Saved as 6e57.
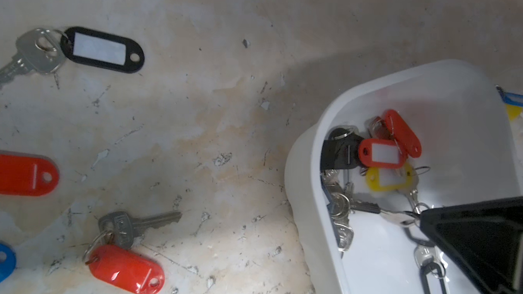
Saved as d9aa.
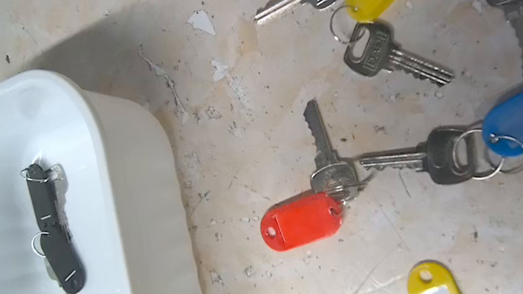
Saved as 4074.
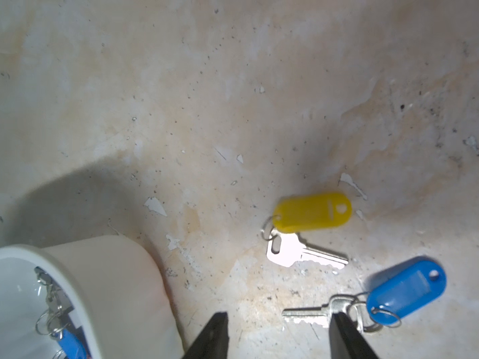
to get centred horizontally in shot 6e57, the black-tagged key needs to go right.
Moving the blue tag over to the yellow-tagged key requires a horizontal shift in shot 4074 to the left.
